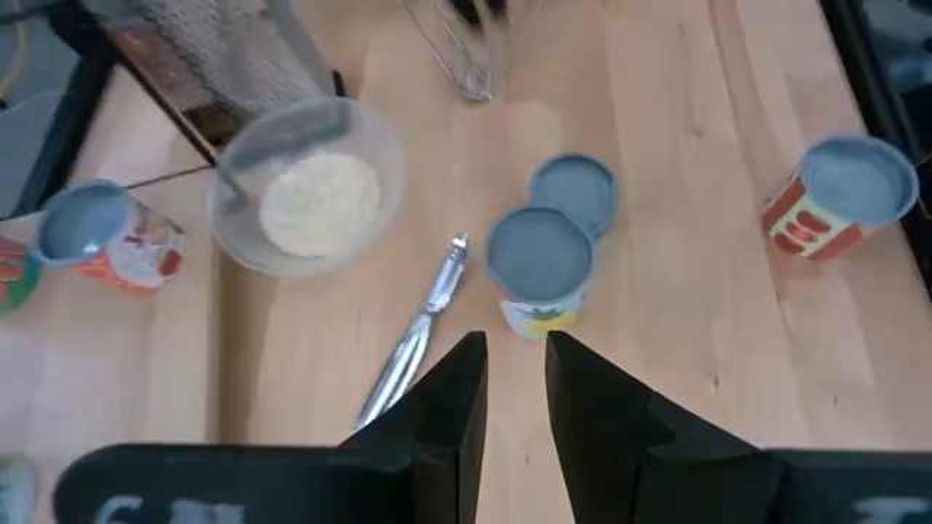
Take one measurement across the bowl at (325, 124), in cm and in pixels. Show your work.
Actual size ≈ 15.8 cm
Edges: (234, 259), (380, 114)
Size in the image = √((380 − 234)² + (259 − 114)²) = 206 px
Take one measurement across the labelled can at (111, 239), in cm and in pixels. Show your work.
Actual size ≈ 6.2 cm
Edges: (98, 279), (128, 191)
Size in the image = √((128 − 98)² + (279 − 191)²) = 93 px
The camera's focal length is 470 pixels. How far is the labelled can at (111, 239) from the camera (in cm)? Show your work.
Distance = focal length × actual size ÷ size in the image = 470 × 6.2 ÷ 93 = 31.3 cm
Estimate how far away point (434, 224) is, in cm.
38.5
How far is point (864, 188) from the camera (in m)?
0.293
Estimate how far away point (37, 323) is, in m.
0.346
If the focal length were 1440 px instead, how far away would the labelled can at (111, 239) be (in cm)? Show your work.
Distance = focal length × actual size ÷ size in the image = 1440 × 6.2 ÷ 93 = 96.0 cm
